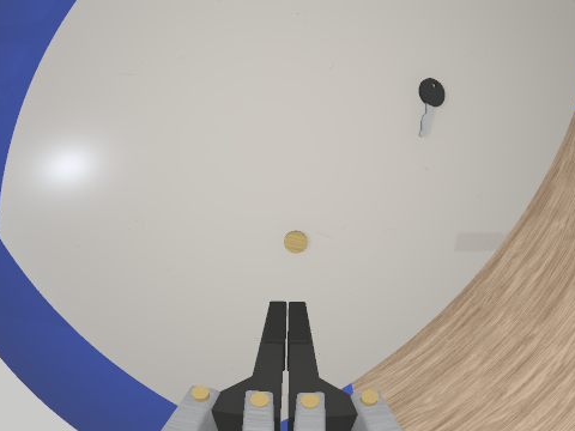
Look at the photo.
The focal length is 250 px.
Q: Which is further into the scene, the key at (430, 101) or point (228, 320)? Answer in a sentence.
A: Comparing point (228, 320) and the key at (430, 101), the more distant object is point (228, 320).
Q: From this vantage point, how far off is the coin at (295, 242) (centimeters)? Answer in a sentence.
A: The coin at (295, 242) sits 19 cm from the camera.
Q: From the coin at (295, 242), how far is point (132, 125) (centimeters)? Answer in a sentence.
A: The Euclidean distance from the coin at (295, 242) to point (132, 125) measures 16 cm.
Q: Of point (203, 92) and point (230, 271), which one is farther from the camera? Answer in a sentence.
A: In terms of distance to the camera, between point (230, 271) and point (203, 92) the larger belongs to point (230, 271).
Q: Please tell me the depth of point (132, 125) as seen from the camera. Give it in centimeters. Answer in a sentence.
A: Point (132, 125) lies at roughly 17 cm from the camera.
